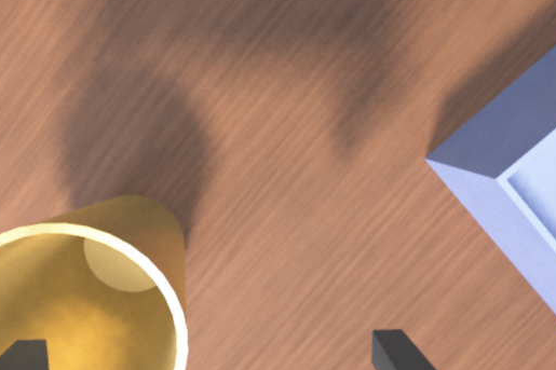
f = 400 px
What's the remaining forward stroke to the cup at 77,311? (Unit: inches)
2.5 in more.
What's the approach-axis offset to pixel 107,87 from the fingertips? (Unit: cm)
Around 9.4 cm forward.
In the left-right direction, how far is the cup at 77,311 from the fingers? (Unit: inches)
2.7 in to the left, roughly.
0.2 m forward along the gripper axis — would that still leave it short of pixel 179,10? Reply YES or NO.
NO
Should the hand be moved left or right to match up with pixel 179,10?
Left, as far as I can tell.
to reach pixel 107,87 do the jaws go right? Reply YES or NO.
NO
